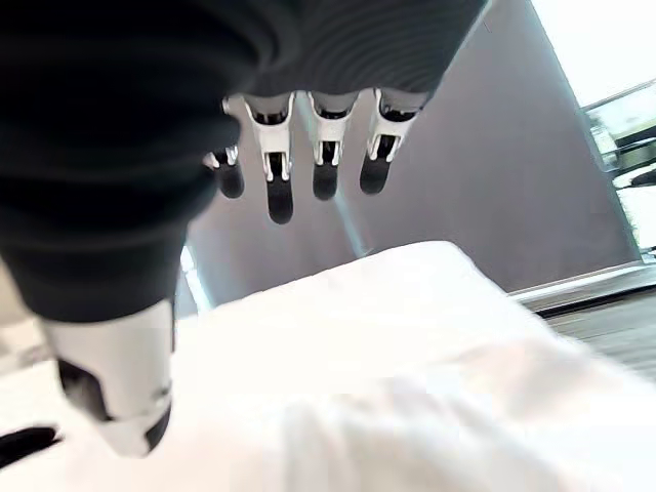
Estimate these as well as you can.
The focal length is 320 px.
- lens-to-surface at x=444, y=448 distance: 146 mm
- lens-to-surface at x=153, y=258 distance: 62 mm
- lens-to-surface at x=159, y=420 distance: 92 mm
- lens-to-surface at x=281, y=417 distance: 191 mm
